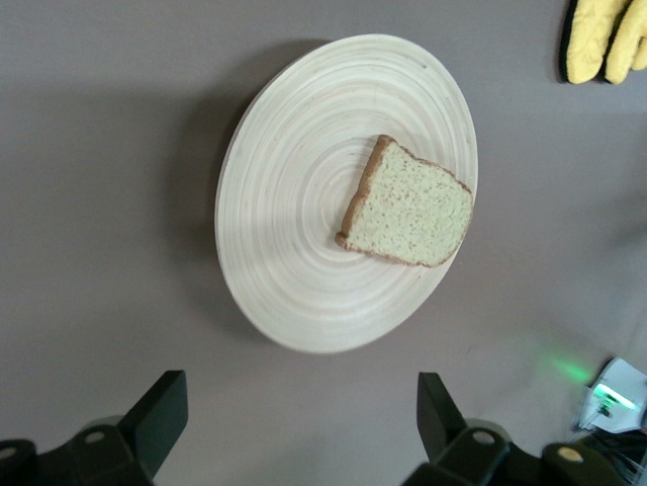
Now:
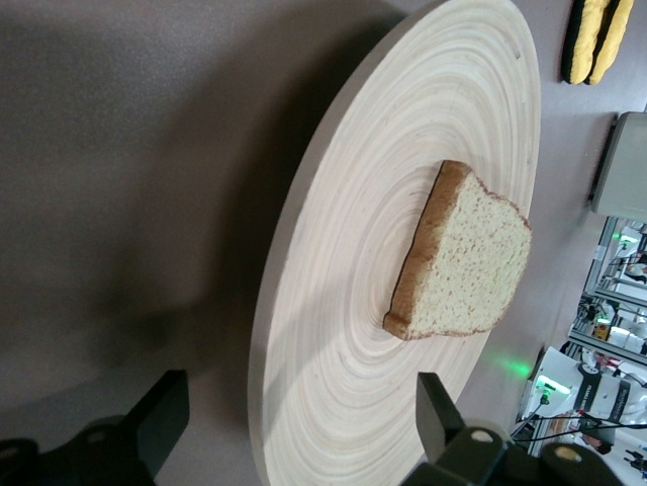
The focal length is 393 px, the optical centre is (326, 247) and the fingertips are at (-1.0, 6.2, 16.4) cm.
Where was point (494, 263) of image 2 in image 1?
[433, 213]
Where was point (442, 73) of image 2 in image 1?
[353, 79]
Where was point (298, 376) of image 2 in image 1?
[259, 260]
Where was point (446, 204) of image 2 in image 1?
[375, 161]
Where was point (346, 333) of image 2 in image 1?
[300, 236]
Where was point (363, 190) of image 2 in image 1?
[301, 145]
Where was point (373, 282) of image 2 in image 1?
[322, 207]
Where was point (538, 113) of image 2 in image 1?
[464, 105]
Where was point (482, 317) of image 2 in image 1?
[426, 254]
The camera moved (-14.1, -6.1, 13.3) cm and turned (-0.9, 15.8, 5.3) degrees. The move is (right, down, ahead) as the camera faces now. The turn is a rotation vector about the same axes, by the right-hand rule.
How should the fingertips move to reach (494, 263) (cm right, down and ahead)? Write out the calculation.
Match in image 1: (433, 213)
Lens distortion: small
With the camera's turn undone = (433, 213) rotated by (0.9, -15.8, -5.3) degrees = (319, 204)
Shift in x = 319 - 494 = -175 px
Pixels from centre = 319 - 326 = -7 px
Depth = (focal length * move right - pixels from centre * move ahead) / shift = (393 * (-14.1) - (-7) * 13.3) / (-175) = (-5541.3 - (-93.1)) / (-175) = -5448.2 / (-175) = 31.1 cm
Right of the camera = (x - centre x) * depth / focal length = (494 - 326) * 31.1 / 393 = 13.3 cm
Down from the camera = (y - centre y) * depth / focal length = (263 - 247) * 31.1 / 393 = 1.3 cm
From the fingertips = (right, down, depth) - fingertips = (13.3, 1.3, 31.1) - (-1.0, 6.2, 16.4) = (14.3, -4.9, 14.7) cm
Would closing now pinch that exact spot? no
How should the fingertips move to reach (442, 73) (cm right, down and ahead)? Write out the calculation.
Match in image 1: (353, 79)
Lens distortion: small
With the camera's turn undone = (353, 79) rotated by (0.9, -15.8, -5.3) degrees = (227, 71)
Shift in x = 227 - 442 = -215 px
Pixels from centre = 227 - 326 = -99 px
Depth = (focal length * move right - pixels from centre * move ahead) / shift = (393 * (-14.1) - (-99) * 13.3) / (-215) = (-5541.3 - (-1316.7)) / (-215) = -4224.6 / (-215) = 19.6 cm
Right of the camera = (x - centre x) * depth / focal length = (442 - 326) * 19.6 / 393 = 5.8 cm
Down from the camera = (y - centre y) * depth / focal length = (73 - 247) * 19.6 / 393 = -8.7 cm
From the fingertips = (right, down, depth) - fingertips = (5.8, -8.7, 19.6) - (-1.0, 6.2, 16.4) = (6.8, -14.9, 3.2) cm
Would closing now pinch that exact spot? no
